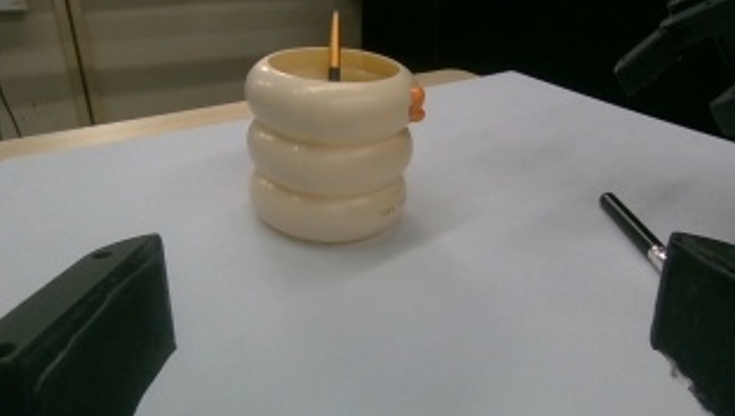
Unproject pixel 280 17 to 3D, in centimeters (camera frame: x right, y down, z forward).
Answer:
(-29.1, -63.6, 171.0)

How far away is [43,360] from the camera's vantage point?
0.060 metres

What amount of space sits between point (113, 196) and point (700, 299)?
1.135 feet

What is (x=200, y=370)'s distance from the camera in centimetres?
22.2

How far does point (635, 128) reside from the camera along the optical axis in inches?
21.45

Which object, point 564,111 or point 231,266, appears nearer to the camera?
point 231,266

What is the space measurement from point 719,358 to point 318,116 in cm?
21.9

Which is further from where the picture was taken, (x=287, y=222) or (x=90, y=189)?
(x=90, y=189)

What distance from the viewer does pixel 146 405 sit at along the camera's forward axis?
0.665ft

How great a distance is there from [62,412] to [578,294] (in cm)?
27.7

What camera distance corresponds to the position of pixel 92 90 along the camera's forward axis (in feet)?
4.584

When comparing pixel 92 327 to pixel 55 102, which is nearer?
pixel 92 327

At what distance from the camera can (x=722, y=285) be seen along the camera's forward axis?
0.247ft

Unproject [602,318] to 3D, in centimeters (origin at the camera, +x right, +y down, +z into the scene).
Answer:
(12.5, 5.9, 27.2)

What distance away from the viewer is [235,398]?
21.0 centimetres

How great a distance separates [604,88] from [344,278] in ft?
3.434

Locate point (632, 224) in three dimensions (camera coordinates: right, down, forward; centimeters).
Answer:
(17.9, 1.1, 34.6)

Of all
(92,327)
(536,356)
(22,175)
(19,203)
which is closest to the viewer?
(92,327)

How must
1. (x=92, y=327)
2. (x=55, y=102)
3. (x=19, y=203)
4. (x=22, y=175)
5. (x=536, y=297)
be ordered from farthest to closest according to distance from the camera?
(x=55, y=102)
(x=22, y=175)
(x=19, y=203)
(x=536, y=297)
(x=92, y=327)

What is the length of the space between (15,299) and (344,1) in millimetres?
1809

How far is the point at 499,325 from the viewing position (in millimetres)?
262

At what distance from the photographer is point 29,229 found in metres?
0.302

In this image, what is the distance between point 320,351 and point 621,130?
436mm
